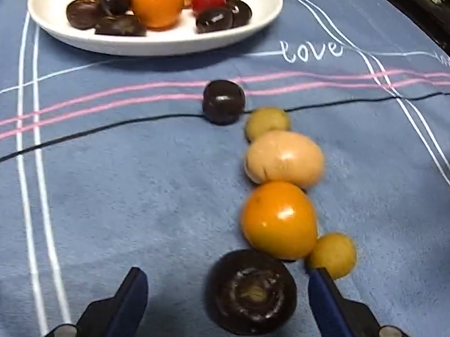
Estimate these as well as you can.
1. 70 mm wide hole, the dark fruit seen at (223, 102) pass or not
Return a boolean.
True
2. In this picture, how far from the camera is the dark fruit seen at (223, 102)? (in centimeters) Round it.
20 cm.
